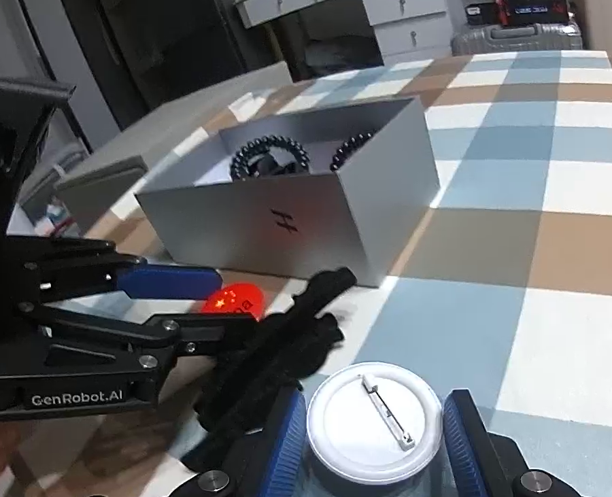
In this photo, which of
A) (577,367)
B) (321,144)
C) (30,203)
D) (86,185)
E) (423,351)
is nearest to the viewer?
(577,367)

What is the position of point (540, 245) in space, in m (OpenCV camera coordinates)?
(0.115, -0.004, 0.183)

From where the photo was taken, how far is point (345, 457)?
4.37 inches

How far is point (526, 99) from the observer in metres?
0.339

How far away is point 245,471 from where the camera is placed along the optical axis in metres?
0.082

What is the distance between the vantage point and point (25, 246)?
188 mm

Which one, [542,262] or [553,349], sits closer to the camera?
[553,349]

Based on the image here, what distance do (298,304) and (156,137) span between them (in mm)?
489

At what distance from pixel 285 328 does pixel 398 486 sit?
3.34 inches

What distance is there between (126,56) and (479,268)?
2814 millimetres

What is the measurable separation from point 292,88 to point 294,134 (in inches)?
17.32

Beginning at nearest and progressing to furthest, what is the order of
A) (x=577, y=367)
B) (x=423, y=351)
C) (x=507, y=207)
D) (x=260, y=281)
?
(x=577, y=367), (x=423, y=351), (x=507, y=207), (x=260, y=281)

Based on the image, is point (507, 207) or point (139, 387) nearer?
point (139, 387)

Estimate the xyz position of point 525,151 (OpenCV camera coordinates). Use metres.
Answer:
(0.151, -0.072, 0.261)

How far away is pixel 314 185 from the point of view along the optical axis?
0.183m

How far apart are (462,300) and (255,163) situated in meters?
0.174

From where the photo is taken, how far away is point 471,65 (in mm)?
488

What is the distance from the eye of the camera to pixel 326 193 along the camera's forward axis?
0.183 m

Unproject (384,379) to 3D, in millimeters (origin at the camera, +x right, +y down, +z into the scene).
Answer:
(25, 42, 128)

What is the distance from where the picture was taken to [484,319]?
0.532 feet

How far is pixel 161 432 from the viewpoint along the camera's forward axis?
0.182m

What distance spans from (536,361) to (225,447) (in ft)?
0.420
